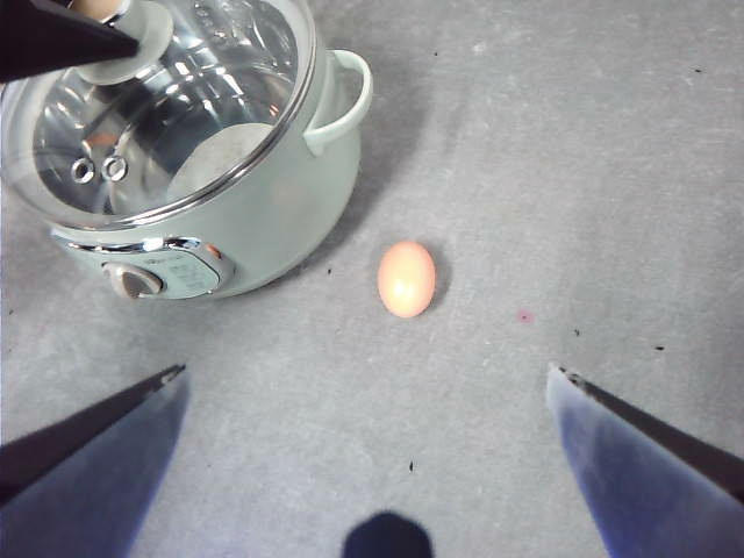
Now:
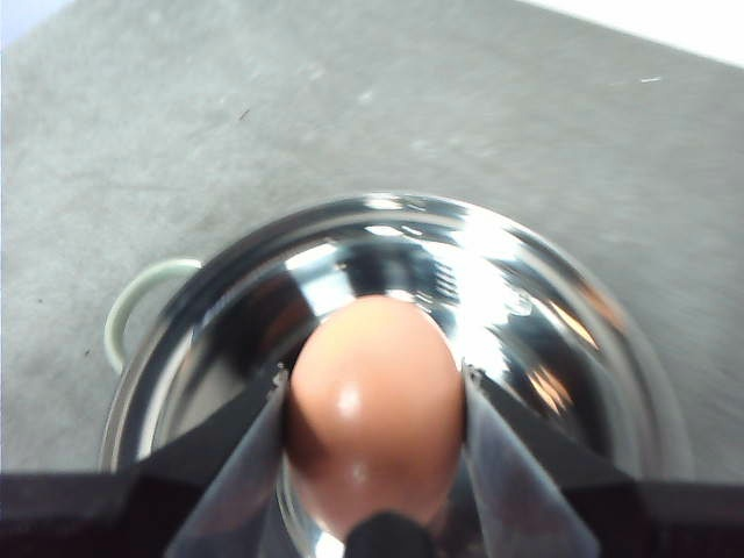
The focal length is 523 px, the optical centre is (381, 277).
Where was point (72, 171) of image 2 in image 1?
out of view
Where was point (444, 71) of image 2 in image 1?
out of view
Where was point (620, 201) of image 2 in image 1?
out of view
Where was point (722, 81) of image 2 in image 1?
out of view
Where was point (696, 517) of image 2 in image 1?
on the gripper
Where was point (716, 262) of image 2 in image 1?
out of view
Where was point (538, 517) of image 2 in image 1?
on the gripper
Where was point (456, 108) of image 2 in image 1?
out of view
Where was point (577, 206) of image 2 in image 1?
out of view
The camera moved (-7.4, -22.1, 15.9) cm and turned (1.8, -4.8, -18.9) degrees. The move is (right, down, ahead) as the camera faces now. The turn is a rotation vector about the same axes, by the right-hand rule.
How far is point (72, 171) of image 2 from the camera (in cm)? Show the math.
Same point in image 1: out of view, so can't triangulate
Depth ≈ 49.3 cm
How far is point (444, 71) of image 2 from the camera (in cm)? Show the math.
Same point in image 1: out of view, so can't triangulate
Depth ≈ 49.9 cm
